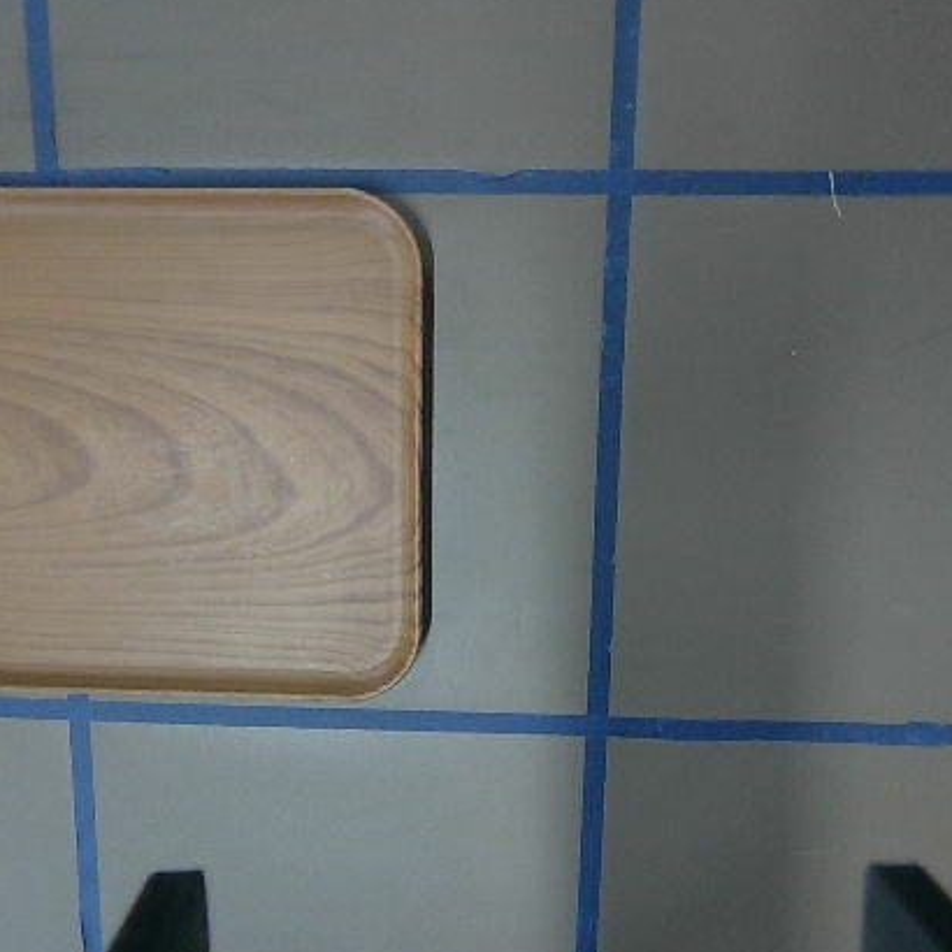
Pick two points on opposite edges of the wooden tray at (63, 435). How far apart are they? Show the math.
True size ≈ 22.2 cm
Opposite edges: (69, 191), (69, 683)
Size in the image = 683 - 191 = 492 px
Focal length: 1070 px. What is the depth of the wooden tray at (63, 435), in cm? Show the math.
Depth = focal length · true size / size in the image = 1070 · 22.2 / 492 = 48.3 cm
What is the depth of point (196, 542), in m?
0.484
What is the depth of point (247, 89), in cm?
44.6
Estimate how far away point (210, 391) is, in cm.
47.0
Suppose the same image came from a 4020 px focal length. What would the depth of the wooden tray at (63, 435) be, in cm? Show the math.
Depth = focal length · true size / size in the image = 4020 · 22.2 / 492 = 181.4 cm
